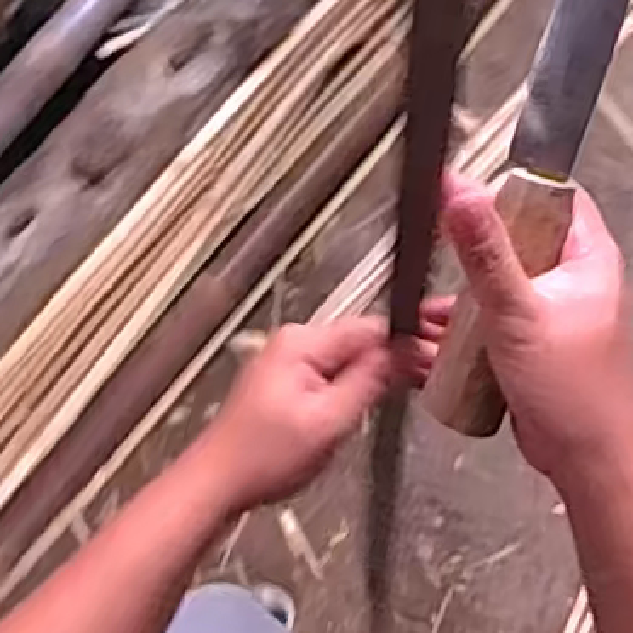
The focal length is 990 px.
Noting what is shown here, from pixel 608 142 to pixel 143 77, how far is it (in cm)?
80.1

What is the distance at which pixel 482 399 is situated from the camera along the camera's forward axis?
448 mm

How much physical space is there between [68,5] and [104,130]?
0.183 metres

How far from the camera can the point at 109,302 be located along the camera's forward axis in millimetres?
1511

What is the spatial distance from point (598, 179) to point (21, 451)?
1.012m

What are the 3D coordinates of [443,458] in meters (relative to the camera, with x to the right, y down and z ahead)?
(0.192, 0.209, 1.526)

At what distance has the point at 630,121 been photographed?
1.685 meters

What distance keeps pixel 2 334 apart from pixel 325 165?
21.90 inches

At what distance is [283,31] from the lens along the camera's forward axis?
4.956 feet

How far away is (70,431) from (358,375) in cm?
107.4

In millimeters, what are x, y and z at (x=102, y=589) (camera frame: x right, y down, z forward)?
(-100, 126, 494)

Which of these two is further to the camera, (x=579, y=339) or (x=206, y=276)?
(x=206, y=276)

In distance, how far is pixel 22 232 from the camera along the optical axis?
1.346 meters

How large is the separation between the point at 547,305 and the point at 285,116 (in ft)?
3.956

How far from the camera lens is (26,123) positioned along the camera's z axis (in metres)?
1.372

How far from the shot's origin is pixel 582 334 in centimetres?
40.1

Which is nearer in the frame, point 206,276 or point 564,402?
point 564,402

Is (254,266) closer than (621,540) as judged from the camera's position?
No

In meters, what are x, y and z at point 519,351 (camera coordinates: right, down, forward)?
(0.083, 0.014, 0.404)

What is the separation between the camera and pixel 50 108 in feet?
4.576

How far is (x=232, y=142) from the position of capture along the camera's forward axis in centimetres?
153.2
